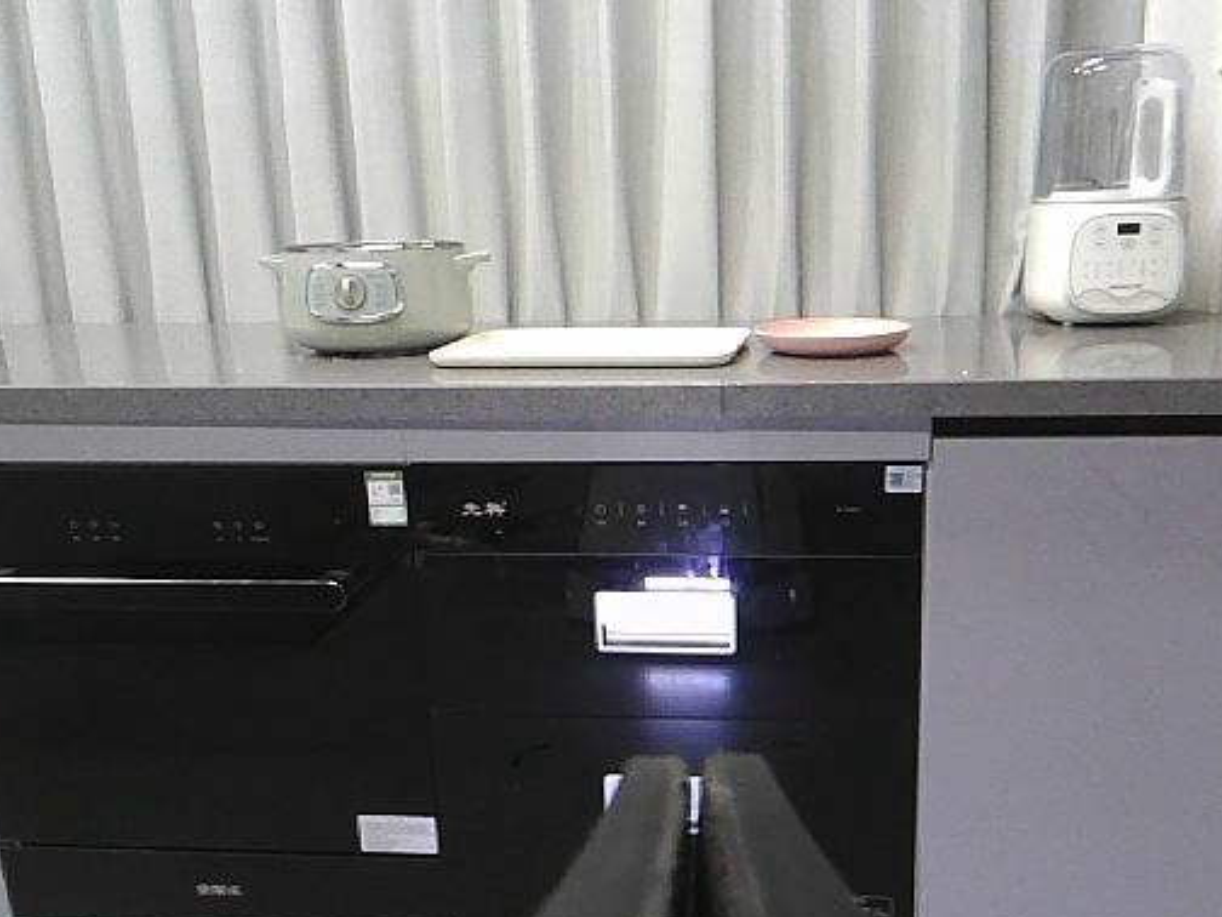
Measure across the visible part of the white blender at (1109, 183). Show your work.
Real size: about 21.9 cm
Opposite edges: (1036, 182), (1184, 186)
Size in pixels = sqrt((1184 - 1036)^2 + (186 - 182)^2) = 148 px
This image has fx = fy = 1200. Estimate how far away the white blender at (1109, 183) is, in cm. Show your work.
Depth = focal length * real size / size in pixels = 1200 * 21.9 / 148 = 177.6 cm
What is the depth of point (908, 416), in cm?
129.8
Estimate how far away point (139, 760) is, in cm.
152.7
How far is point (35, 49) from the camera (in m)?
1.912
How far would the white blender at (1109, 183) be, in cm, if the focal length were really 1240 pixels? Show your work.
Depth = focal length * real size / size in pixels = 1240 * 21.9 / 148 = 183.5 cm
